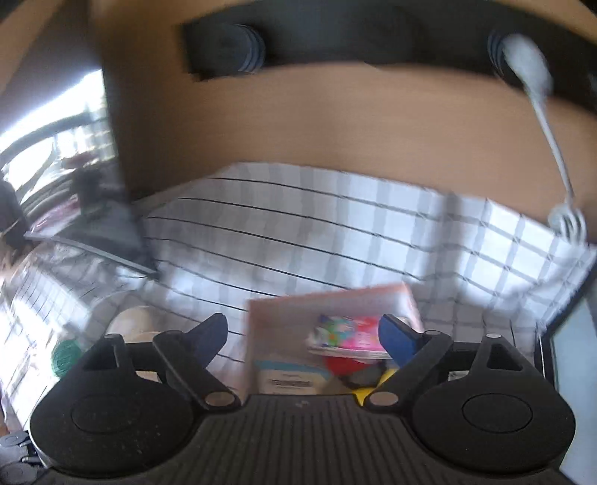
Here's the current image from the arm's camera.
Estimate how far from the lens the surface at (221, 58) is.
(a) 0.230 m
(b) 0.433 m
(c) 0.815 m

a

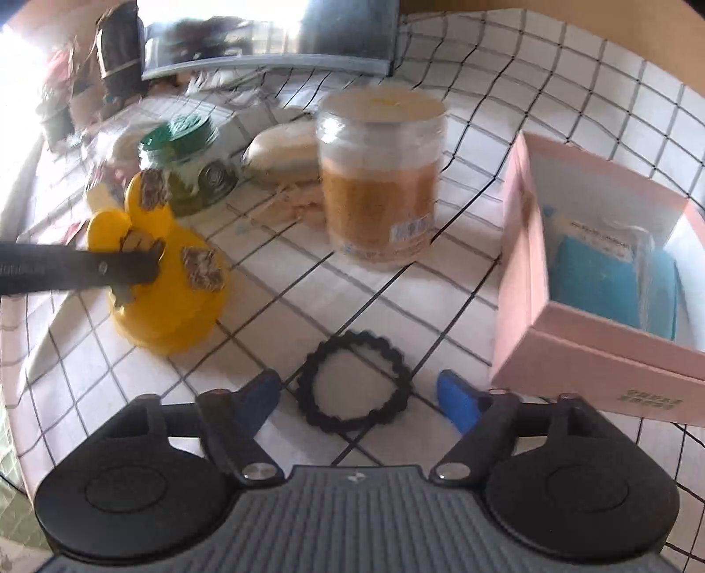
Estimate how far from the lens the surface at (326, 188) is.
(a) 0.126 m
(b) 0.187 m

b

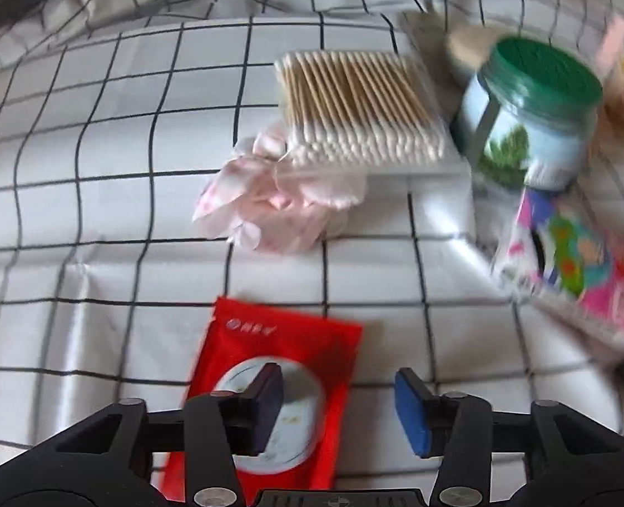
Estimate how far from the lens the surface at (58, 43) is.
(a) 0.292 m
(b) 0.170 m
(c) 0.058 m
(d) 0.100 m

a

